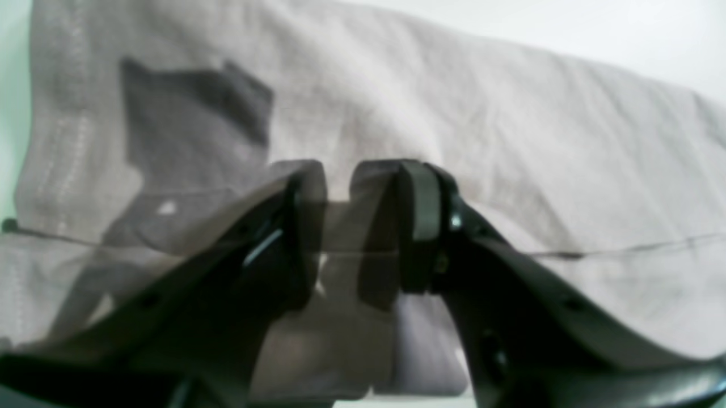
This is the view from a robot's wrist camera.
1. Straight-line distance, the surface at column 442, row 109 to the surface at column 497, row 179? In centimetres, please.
~4.2 cm
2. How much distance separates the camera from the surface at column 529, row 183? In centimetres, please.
~14.8 cm
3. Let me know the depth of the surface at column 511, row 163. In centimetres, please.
~14.7 cm
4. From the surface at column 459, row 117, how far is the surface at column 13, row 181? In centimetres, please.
~17.4 cm
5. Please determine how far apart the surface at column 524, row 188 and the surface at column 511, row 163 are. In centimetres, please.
~1.4 cm
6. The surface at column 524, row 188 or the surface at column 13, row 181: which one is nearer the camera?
The surface at column 13, row 181
